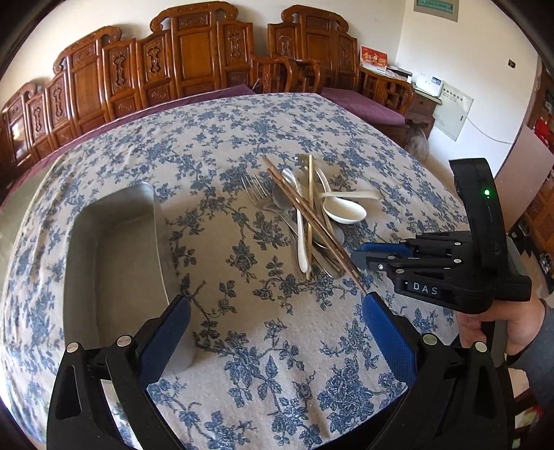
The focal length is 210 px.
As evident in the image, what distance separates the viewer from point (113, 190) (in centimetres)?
28.7

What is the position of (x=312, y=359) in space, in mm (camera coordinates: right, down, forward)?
(32, 111, 166)

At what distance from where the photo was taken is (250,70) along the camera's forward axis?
1.001m

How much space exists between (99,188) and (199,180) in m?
0.215

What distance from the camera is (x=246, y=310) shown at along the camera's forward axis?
0.192 meters

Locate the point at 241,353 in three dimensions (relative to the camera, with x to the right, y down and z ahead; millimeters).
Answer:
(-31, 105, 166)

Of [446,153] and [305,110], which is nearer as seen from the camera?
[305,110]

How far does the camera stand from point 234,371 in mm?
155

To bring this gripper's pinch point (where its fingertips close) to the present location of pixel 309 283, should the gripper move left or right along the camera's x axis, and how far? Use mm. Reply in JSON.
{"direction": "right", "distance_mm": 34}

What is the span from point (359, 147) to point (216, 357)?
0.456 meters

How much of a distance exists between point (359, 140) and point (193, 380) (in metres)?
0.528

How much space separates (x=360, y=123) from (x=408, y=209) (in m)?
0.351

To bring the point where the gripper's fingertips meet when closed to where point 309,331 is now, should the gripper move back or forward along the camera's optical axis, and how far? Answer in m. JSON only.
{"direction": "forward", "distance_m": 0.052}

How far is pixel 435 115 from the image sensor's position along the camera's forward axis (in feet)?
3.889

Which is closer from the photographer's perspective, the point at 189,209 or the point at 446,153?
the point at 189,209

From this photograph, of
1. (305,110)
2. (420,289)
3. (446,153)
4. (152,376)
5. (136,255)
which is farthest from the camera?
(446,153)

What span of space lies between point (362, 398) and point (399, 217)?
0.253 m

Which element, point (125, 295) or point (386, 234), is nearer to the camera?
point (125, 295)

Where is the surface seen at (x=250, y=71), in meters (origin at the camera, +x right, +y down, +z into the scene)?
(-0.156, -0.994, 1.006)

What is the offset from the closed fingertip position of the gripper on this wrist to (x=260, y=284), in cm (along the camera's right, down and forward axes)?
(-1.6, 1.4, 8.0)

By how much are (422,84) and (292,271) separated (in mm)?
1969

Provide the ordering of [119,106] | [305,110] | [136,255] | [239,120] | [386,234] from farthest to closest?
1. [119,106]
2. [305,110]
3. [239,120]
4. [386,234]
5. [136,255]

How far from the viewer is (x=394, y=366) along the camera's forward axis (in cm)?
7.0

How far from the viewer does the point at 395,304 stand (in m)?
0.201

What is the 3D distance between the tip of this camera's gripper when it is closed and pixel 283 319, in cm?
7.3

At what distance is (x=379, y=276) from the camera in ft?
0.728

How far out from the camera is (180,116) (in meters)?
0.482
